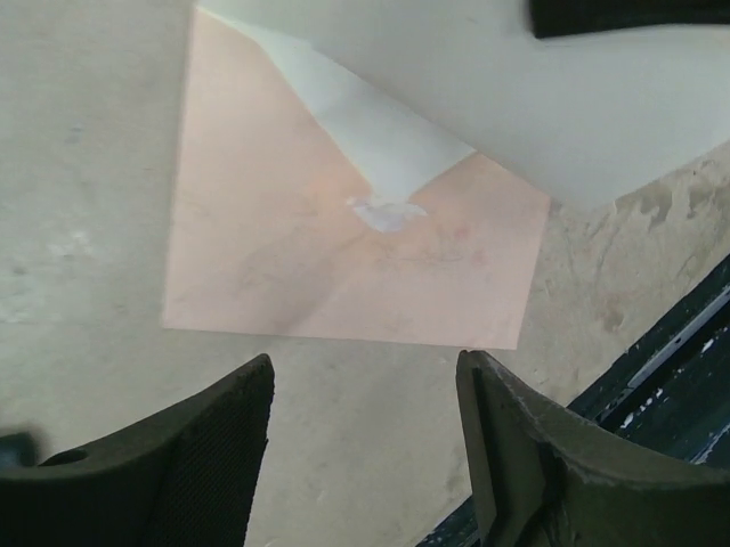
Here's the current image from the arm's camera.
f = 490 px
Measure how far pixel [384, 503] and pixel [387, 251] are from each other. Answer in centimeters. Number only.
12.6
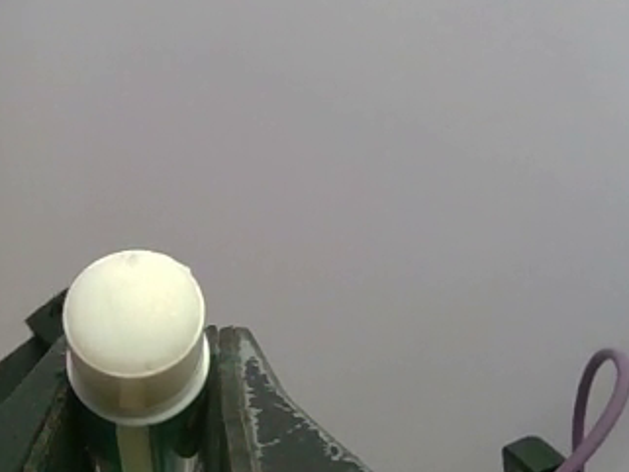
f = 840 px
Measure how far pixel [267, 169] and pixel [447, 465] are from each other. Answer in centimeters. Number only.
30.7
